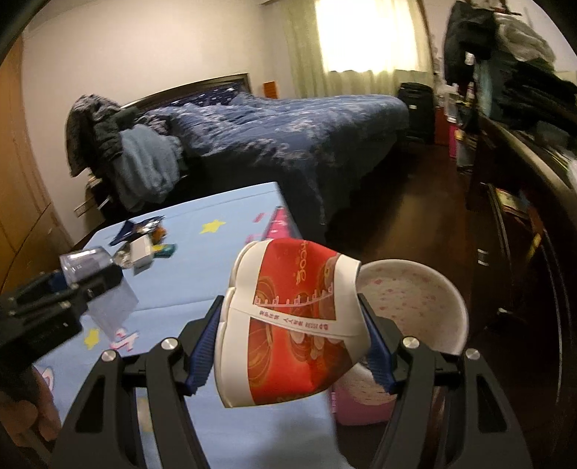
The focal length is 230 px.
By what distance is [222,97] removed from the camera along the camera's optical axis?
2.108m

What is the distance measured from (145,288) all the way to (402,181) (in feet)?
5.489

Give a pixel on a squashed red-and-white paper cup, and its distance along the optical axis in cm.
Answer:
[291,327], 9.0 cm

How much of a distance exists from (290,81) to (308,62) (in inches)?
17.66

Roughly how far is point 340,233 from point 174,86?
7.959ft

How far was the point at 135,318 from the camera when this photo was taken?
239 mm

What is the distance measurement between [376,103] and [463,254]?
0.948m

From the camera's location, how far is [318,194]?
2.252ft

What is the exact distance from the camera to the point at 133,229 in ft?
1.287

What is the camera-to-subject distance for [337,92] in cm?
276.3

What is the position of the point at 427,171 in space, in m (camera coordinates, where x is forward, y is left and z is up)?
(1.602, -1.168, 0.535)

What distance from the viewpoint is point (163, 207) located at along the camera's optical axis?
903mm

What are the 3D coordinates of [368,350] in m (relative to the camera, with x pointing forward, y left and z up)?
(0.078, -0.032, -0.046)

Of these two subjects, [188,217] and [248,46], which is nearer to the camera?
[188,217]

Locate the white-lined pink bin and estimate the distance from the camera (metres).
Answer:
[420, 301], 0.363 metres

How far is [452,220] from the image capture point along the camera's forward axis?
1060 millimetres

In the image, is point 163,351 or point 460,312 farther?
point 460,312

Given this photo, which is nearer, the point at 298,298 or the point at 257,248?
the point at 298,298

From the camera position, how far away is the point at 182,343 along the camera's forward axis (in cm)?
7.0
